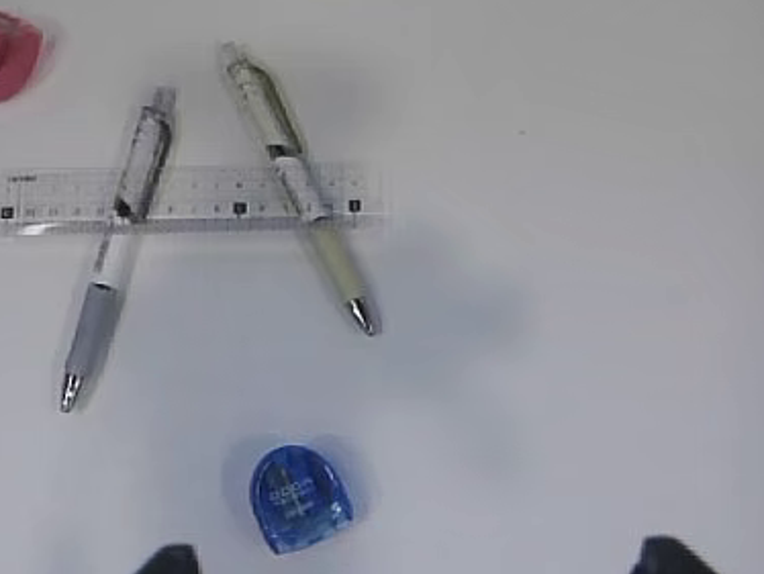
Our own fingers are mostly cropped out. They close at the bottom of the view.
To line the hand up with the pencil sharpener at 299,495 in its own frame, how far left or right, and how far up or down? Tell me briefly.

The gripper should go 3.9 cm left and 14.1 cm down.

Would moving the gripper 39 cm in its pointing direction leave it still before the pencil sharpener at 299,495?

no

